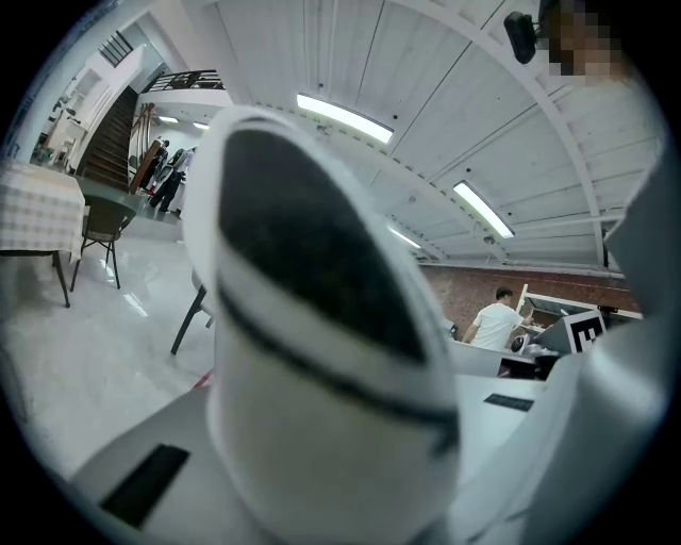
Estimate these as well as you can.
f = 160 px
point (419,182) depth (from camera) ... 2.276 metres.
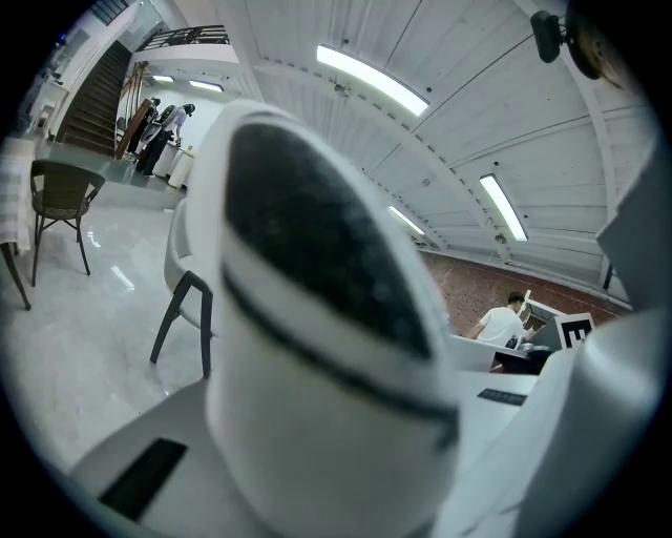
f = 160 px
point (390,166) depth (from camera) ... 2.777 metres.
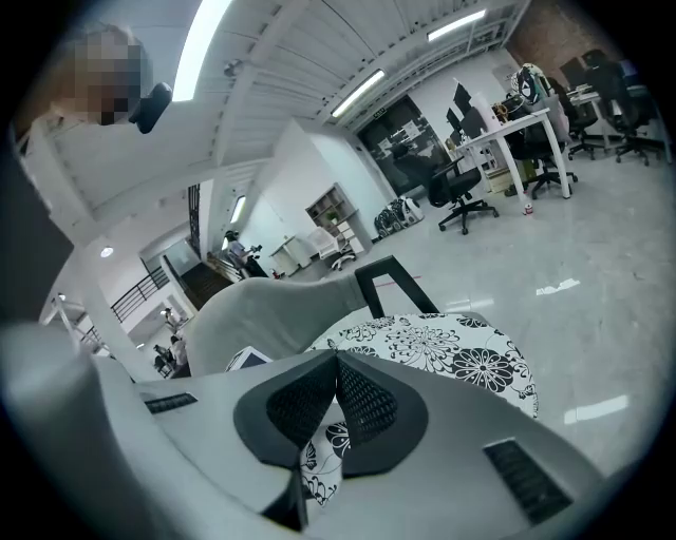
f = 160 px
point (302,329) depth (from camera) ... 0.407 metres.
